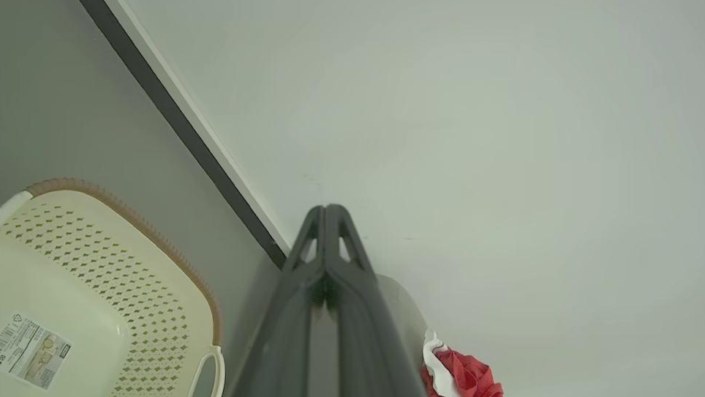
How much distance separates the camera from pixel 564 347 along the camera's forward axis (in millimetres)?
1011

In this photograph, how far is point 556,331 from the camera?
96.7 centimetres

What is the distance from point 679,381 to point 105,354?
150.9 cm

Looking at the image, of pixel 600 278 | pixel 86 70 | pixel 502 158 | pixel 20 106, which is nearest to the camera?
pixel 20 106

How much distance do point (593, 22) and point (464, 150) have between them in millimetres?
247

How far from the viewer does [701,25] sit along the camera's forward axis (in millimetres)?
500

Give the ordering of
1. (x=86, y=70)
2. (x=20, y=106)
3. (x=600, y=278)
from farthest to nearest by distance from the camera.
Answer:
(x=600, y=278) → (x=86, y=70) → (x=20, y=106)

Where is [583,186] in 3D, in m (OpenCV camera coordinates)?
(0.422, -0.022, 0.678)

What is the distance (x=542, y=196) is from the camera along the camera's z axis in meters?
0.698

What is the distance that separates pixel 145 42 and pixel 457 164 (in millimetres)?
556

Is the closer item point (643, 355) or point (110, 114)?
point (110, 114)

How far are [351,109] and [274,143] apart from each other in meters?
0.153

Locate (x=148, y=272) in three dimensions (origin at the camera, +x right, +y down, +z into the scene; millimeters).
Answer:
(-248, 90, 408)

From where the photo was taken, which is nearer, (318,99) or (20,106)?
(20,106)

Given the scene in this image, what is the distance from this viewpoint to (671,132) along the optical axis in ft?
1.977

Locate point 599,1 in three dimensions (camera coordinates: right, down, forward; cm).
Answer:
(32.9, -26.2, 49.0)

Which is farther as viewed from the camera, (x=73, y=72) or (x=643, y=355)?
(x=643, y=355)

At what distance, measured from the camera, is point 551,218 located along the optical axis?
2.400ft

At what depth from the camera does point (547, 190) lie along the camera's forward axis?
2.258 ft

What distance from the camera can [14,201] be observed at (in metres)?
0.257

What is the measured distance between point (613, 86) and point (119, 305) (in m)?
0.782

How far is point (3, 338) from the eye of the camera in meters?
0.326

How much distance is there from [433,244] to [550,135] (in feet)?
1.006
